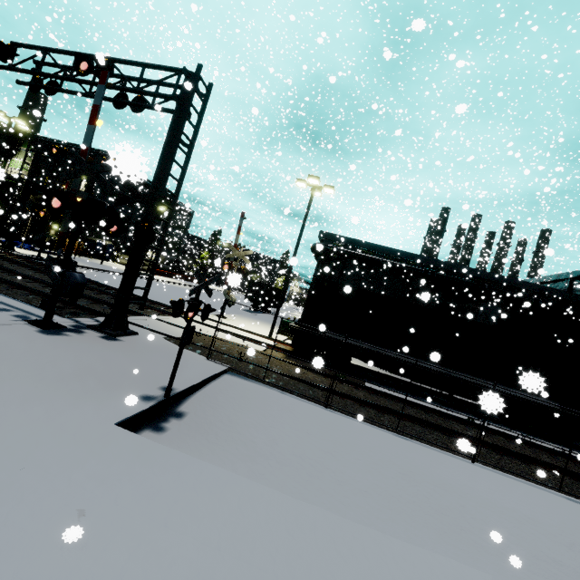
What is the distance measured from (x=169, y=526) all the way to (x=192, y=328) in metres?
3.61

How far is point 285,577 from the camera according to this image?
2926 millimetres

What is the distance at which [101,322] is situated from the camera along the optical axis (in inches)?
400

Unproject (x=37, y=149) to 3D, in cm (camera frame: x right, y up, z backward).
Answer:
(-1917, 1071, -2203)

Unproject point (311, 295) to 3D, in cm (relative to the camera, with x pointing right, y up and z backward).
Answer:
(105, -29, -1435)

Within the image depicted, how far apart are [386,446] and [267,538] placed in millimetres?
4893

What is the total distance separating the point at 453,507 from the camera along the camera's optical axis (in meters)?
5.65

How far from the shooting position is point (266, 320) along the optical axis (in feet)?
89.4

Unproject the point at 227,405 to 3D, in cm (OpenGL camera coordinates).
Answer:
(-154, -282, -707)

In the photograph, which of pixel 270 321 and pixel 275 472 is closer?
pixel 275 472

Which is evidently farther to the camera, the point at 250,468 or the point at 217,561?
the point at 250,468

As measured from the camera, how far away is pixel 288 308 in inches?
2904

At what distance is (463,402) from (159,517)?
52.2 ft

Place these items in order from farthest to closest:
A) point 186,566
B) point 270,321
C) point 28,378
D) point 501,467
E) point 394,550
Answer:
point 270,321, point 501,467, point 28,378, point 394,550, point 186,566

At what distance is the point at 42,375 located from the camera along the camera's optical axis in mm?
5426

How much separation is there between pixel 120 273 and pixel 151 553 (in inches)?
1321

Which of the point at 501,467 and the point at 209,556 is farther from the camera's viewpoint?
the point at 501,467

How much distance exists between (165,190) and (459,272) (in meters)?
28.9

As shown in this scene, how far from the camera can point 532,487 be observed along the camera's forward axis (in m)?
7.45

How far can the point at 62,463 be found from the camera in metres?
3.51

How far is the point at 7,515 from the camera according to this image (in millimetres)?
2723

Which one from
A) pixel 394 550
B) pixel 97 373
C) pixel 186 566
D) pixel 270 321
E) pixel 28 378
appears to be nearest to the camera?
pixel 186 566

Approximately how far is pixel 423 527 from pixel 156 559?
4.54 metres
